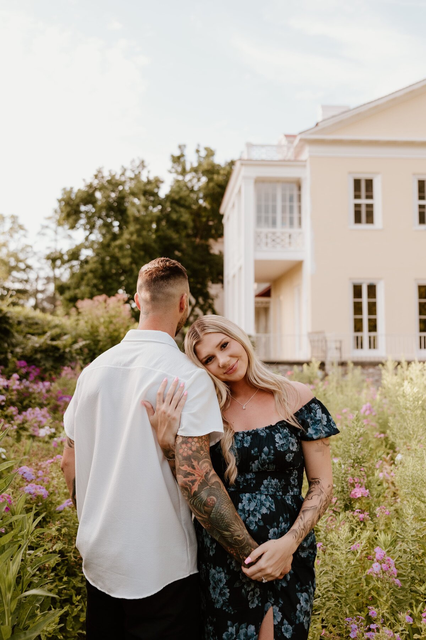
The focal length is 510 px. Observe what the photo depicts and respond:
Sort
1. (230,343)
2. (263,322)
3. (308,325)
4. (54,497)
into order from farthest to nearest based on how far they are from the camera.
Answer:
1. (263,322)
2. (308,325)
3. (54,497)
4. (230,343)

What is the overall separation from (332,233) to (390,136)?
3.96m

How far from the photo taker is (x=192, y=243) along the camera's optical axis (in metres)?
29.2

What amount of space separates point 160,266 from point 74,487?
1156 mm

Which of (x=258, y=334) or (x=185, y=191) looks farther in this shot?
(x=185, y=191)

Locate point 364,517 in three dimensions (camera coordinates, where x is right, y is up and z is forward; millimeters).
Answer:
(985, -1285, 3355)

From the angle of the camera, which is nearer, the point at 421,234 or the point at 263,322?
the point at 421,234

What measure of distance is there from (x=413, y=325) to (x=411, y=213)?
12.5 ft

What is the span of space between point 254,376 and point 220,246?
3018cm

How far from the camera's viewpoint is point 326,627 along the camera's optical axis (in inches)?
112

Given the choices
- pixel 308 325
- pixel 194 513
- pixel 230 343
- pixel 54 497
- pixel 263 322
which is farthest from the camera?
pixel 263 322

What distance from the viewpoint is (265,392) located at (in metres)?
2.40

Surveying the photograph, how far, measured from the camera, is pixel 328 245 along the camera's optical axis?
1722cm

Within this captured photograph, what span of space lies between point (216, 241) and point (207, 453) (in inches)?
1161

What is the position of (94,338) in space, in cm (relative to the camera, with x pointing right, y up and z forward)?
(-253, -40, 1099)

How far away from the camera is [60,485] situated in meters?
3.66

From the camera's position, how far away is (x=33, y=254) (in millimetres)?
44031

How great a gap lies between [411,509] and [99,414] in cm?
176

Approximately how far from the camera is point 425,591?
251 centimetres

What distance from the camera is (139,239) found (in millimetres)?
24938

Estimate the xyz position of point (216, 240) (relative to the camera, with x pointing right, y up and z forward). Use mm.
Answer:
(180, 4751, 30688)

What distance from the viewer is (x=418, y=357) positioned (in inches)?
648
